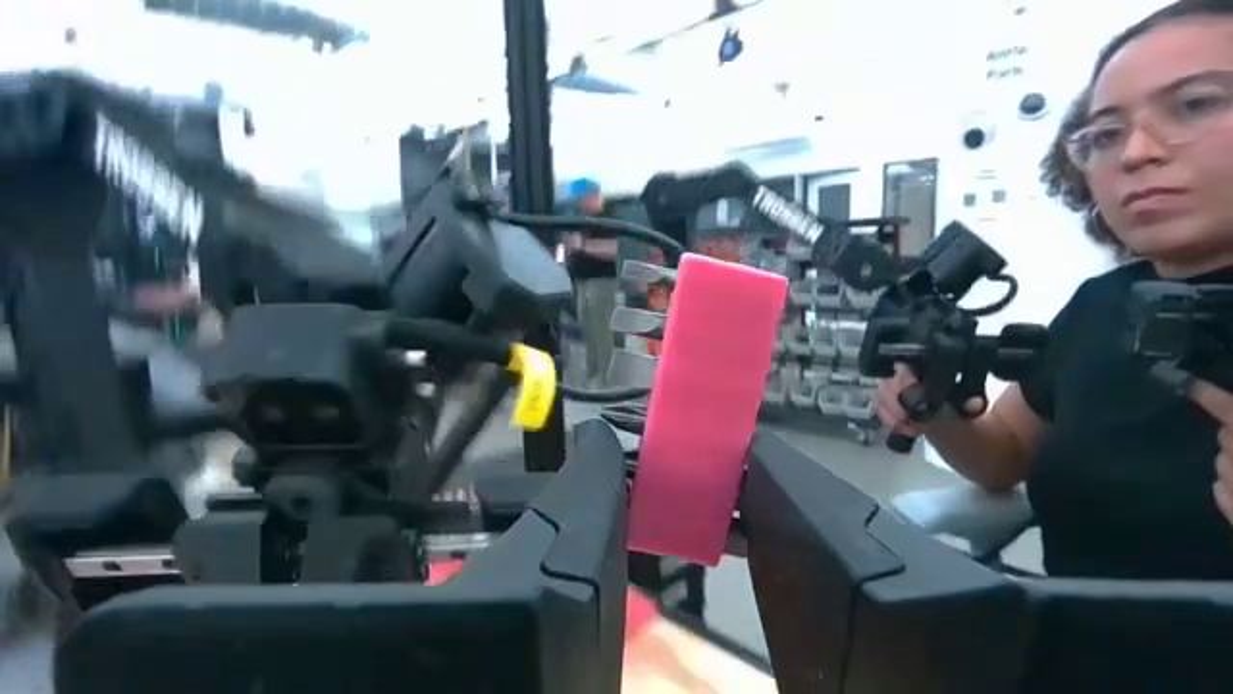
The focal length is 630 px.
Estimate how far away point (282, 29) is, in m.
3.383
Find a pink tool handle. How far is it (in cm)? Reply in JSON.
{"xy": [698, 403], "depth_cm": 9.7}
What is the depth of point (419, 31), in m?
3.583
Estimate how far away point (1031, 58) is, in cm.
336.0
